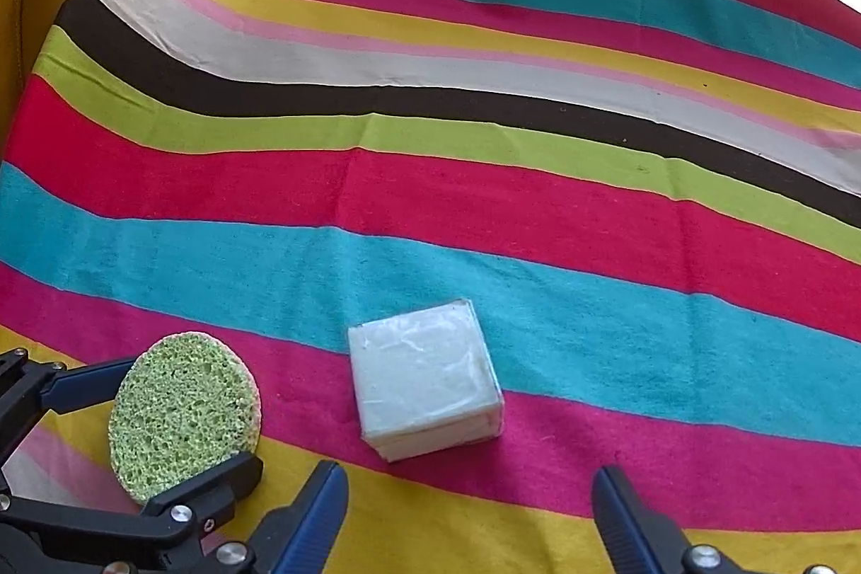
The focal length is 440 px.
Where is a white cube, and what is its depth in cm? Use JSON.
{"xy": [426, 375], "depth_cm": 13.1}
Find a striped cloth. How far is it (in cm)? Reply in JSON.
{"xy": [677, 251], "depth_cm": 19.6}
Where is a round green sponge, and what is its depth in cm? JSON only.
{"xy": [185, 414], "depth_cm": 14.4}
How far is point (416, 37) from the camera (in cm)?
31.1
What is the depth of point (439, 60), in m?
0.293
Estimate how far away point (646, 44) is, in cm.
30.7
